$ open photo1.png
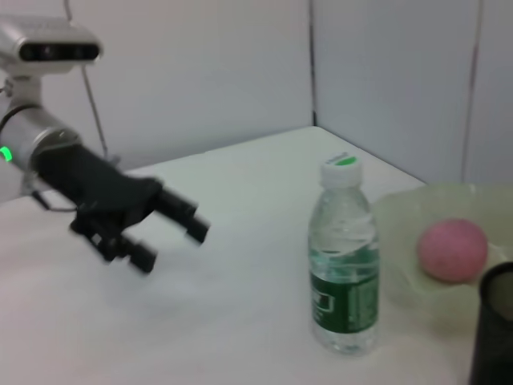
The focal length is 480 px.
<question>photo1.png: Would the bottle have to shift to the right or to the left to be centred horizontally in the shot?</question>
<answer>Left.</answer>
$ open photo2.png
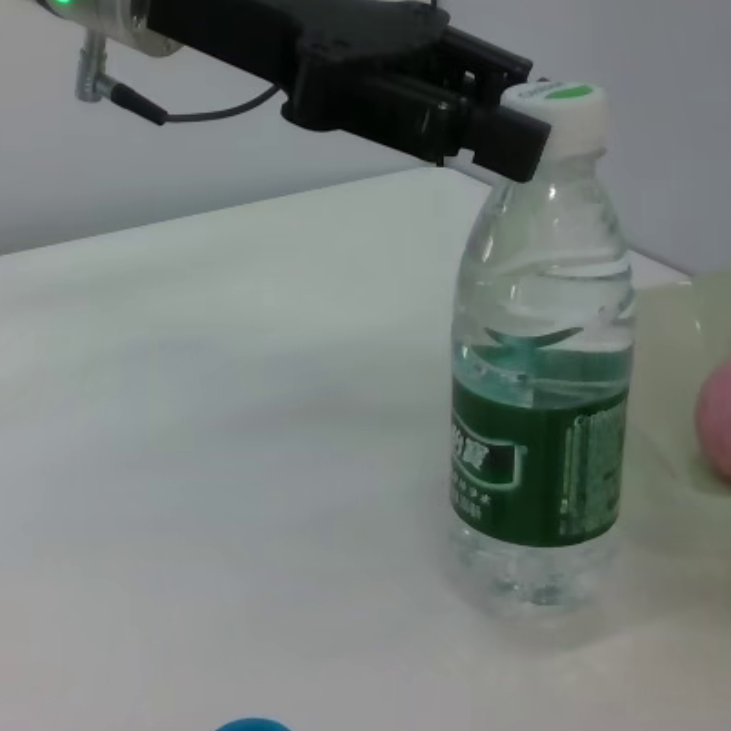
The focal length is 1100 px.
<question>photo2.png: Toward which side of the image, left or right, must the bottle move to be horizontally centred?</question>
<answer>Left.</answer>
